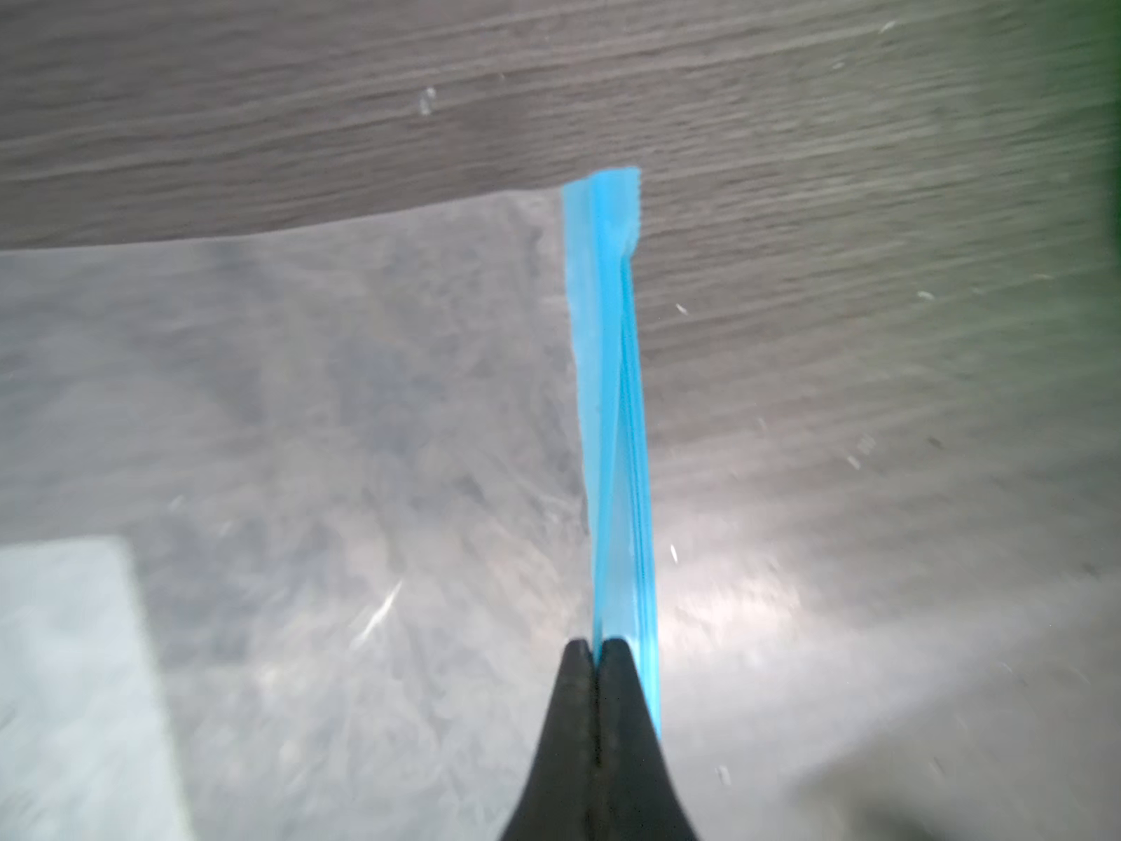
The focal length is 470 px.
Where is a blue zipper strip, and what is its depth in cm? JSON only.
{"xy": [614, 503], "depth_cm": 12.2}
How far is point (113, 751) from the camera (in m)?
0.117
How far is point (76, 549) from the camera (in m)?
0.109
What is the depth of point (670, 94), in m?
0.108
